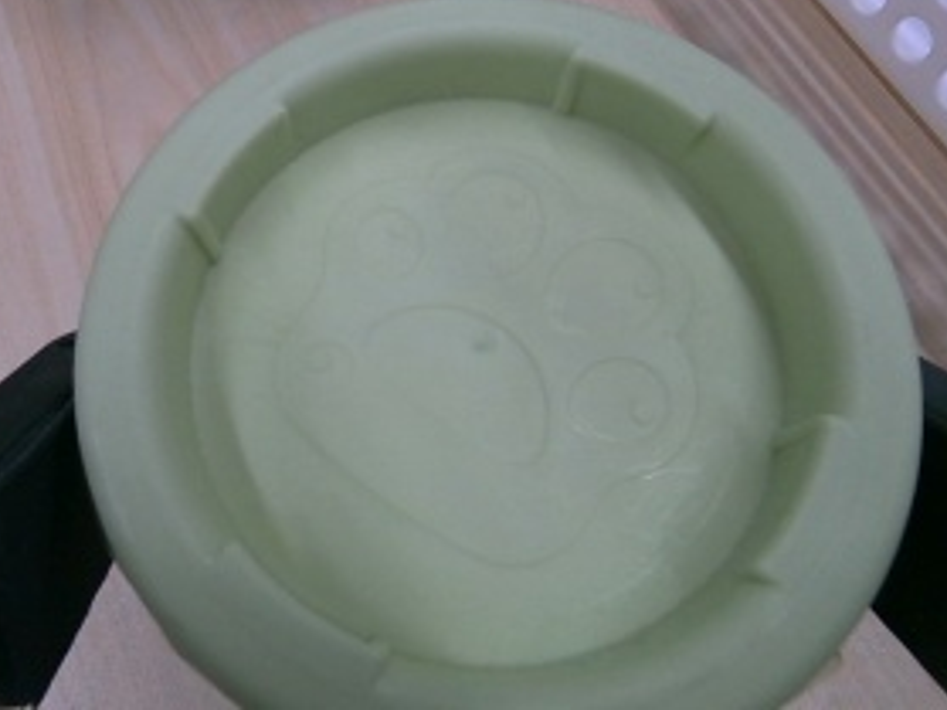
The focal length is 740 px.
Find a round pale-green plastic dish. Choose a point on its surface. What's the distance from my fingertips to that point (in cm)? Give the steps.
Where the fingertips would meet: at (450, 345), depth: about 11.2 cm
Round pale-green plastic dish: at (497, 371), depth: about 7.0 cm
Forward = object depth - fingertip depth = 7.0 - 11.2 = -4.2 cm
Right of the fingertips: about 0.1 cm
Down from the fingertips: about 0.0 cm
Distance = sqrt(forward^2 + right^2 + down^2) = sqrt((-4.2)^2 + 0.1^2 + 0.0^2) = 4.2 cm
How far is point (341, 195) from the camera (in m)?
0.077
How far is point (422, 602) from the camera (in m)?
0.063
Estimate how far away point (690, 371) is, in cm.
7.0
